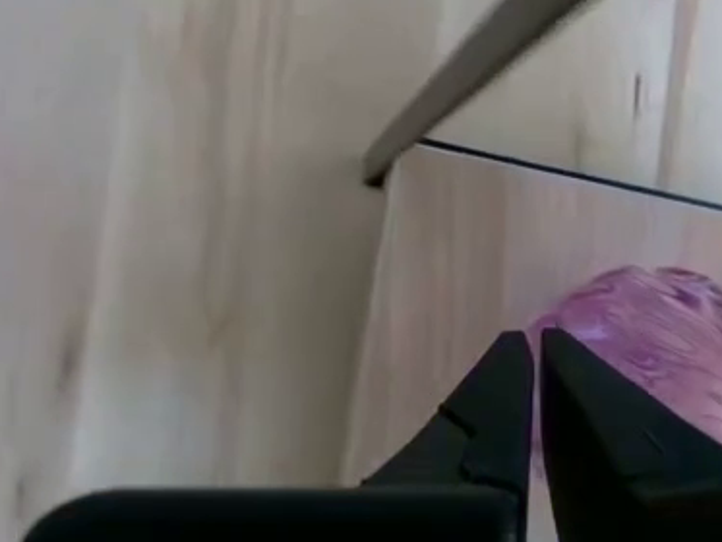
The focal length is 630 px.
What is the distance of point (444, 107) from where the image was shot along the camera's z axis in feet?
0.34

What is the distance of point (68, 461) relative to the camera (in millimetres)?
196

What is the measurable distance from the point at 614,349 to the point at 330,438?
0.320 ft

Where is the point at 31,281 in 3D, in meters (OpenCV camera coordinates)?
(-0.090, 0.003, 0.193)

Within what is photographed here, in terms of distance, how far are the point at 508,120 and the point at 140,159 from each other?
0.376 feet

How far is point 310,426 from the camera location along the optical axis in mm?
204

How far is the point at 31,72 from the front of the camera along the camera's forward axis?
190mm

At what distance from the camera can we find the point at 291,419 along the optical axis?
203 mm

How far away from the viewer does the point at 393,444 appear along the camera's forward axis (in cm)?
16.2

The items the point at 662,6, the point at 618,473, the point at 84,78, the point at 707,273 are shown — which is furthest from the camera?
the point at 662,6

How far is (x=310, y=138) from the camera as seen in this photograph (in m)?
0.20

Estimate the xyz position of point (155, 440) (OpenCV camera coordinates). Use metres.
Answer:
(-0.058, 0.049, 0.198)

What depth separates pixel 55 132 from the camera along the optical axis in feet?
0.63

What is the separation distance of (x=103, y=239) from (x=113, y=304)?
0.02m

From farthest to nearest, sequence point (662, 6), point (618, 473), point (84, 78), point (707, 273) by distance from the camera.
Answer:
point (662, 6) > point (84, 78) > point (707, 273) > point (618, 473)

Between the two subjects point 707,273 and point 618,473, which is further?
point 707,273

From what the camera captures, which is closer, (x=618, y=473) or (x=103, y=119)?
(x=618, y=473)

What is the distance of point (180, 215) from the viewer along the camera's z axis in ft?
0.64

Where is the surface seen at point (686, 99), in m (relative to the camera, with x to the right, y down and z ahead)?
(0.120, -0.064, 0.214)

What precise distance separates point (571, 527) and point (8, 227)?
0.17 m

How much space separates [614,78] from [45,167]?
18.2cm

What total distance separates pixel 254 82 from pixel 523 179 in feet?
0.29

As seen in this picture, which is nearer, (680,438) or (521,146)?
(680,438)
